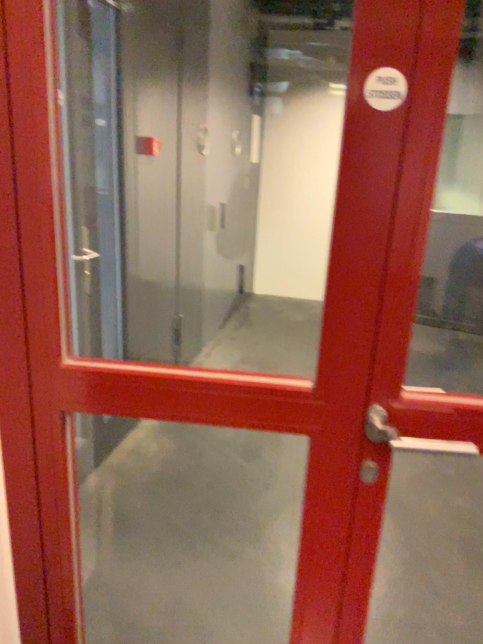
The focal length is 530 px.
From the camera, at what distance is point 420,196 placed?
0.81 metres

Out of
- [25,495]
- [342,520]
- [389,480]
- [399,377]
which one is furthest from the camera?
[389,480]

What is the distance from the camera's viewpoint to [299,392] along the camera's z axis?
0.98 m

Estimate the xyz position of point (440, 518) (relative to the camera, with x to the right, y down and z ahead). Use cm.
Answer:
(88, 90, 236)

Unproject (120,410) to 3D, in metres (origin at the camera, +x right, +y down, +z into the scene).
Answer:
(-0.23, 0.18, 1.01)

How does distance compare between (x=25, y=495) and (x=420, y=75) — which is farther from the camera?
(x=25, y=495)

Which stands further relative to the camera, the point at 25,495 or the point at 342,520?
the point at 25,495

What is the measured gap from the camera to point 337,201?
0.87m

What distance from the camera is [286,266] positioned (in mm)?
2029

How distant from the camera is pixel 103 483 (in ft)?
7.99

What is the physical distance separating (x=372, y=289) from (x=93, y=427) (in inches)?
72.1

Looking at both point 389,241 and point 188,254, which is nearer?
point 389,241

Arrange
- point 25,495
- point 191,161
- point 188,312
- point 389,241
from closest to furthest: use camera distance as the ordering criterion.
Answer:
point 389,241, point 25,495, point 191,161, point 188,312

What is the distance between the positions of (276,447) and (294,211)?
137 cm

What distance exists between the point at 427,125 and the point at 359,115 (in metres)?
0.10

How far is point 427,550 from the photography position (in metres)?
2.15

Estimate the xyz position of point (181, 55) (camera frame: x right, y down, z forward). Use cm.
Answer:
(-35, -154, 316)

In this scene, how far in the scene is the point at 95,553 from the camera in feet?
6.72

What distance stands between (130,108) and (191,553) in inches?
79.7

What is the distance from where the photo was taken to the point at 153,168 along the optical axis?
9.06ft

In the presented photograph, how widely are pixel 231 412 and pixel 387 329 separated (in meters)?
0.33

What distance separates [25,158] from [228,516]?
1826mm

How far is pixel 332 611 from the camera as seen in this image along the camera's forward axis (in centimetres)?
107
